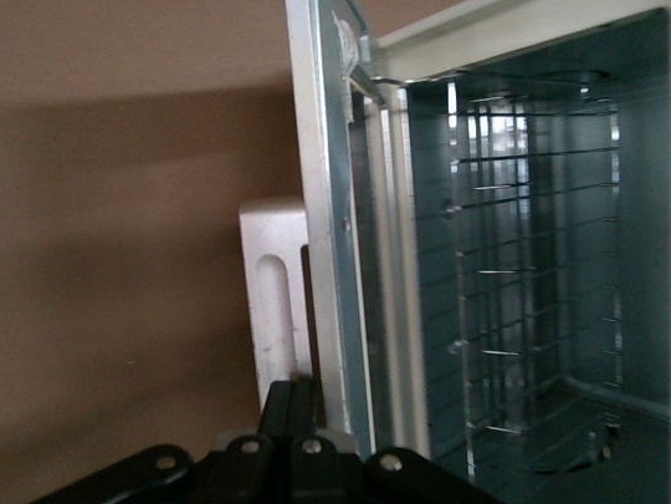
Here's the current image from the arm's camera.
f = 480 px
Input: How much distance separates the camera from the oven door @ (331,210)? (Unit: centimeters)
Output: 13.8 cm
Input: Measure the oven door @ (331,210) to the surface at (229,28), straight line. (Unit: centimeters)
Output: 18.0 cm
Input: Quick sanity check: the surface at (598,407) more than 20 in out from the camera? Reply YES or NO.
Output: NO
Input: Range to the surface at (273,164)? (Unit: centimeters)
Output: 28.7 cm
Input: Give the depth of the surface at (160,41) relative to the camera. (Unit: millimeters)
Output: 243 mm
